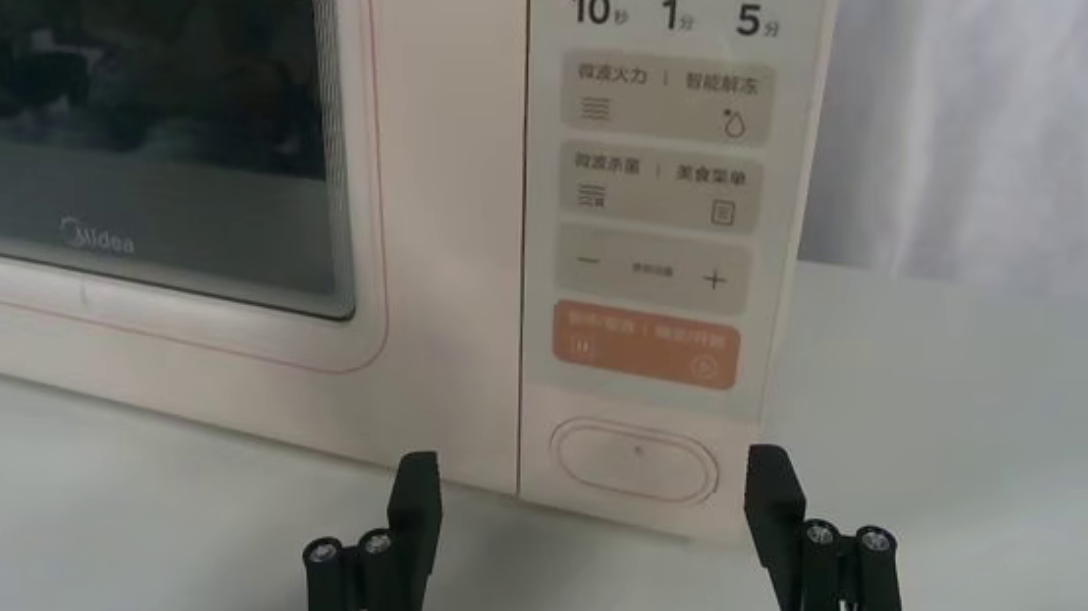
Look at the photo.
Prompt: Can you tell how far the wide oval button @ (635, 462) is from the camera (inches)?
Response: 10.3 inches

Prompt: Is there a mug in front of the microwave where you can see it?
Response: No, there is no mug in view.

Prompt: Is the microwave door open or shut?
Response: The microwave door is shut.

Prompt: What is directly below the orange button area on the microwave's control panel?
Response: A wide oval button

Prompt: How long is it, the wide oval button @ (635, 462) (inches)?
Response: 2.2 inches

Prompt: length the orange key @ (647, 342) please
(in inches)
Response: 2.3 inches

